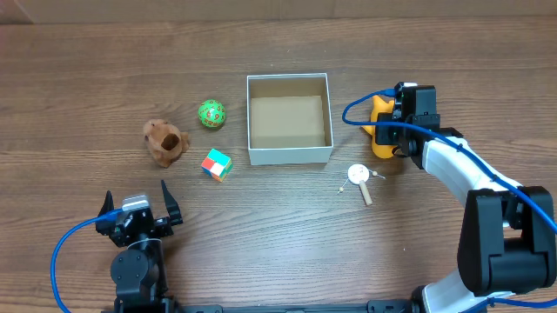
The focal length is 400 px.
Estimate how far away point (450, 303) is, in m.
0.596
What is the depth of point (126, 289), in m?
0.576
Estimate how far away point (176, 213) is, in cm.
73.1
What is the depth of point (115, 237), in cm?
69.0
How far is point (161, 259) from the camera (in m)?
0.688
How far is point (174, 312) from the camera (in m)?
0.689
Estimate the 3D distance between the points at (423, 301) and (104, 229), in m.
0.567
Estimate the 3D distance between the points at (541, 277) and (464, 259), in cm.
8.3
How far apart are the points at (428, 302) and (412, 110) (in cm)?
33.2
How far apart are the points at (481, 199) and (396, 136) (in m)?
0.340
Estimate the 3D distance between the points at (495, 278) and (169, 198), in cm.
53.0
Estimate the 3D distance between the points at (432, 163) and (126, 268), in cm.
49.6
